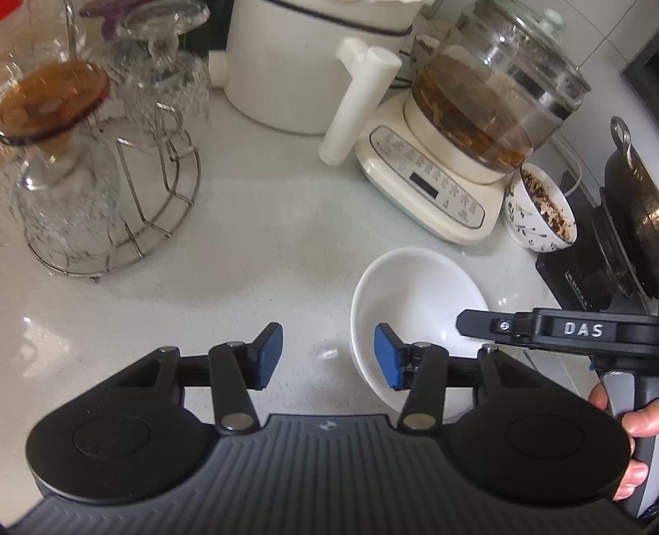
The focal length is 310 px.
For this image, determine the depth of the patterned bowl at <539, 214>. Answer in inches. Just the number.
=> 11.0
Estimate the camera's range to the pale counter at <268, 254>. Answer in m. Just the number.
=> 0.228
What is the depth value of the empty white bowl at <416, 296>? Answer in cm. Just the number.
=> 24.3
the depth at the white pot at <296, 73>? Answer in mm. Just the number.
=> 219
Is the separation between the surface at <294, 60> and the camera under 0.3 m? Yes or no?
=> yes
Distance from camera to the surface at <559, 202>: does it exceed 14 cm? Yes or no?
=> yes
